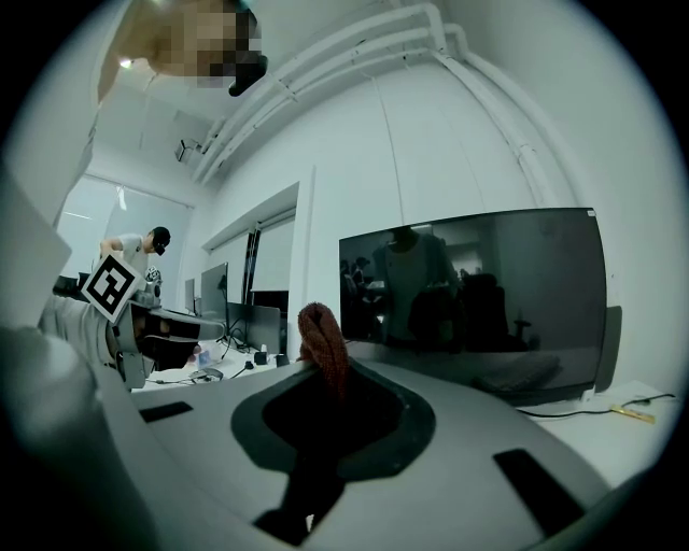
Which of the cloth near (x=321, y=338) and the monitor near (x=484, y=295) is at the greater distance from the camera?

The monitor.

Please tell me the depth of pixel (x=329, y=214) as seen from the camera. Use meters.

0.772 m.

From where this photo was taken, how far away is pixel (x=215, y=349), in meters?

0.538 m.

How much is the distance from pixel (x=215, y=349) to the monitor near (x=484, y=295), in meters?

0.870 m.

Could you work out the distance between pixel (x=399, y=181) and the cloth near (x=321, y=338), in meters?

0.729 m.

